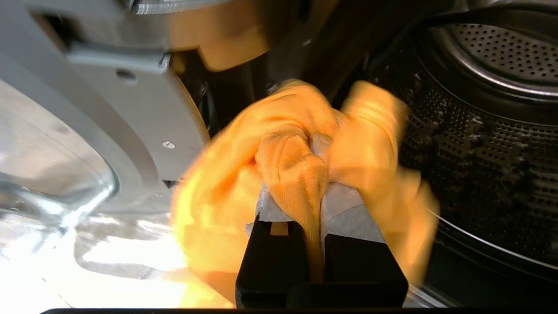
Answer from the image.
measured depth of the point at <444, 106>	0.590 m
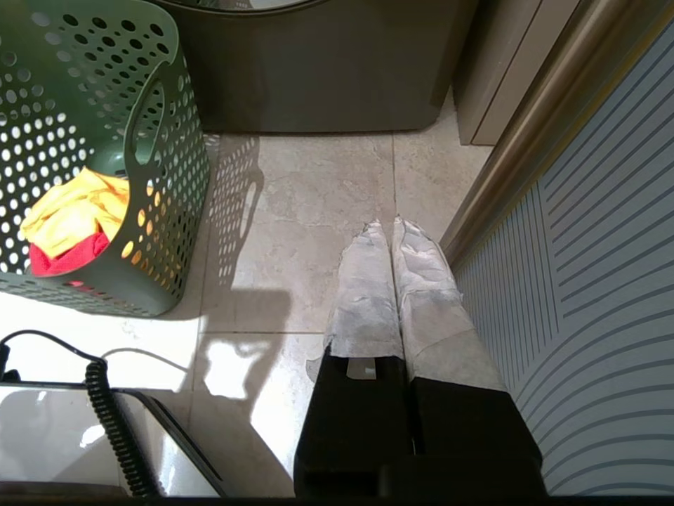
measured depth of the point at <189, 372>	0.740 m
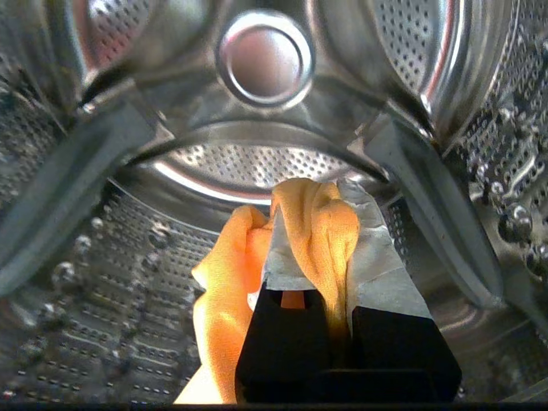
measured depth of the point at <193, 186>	0.610 m
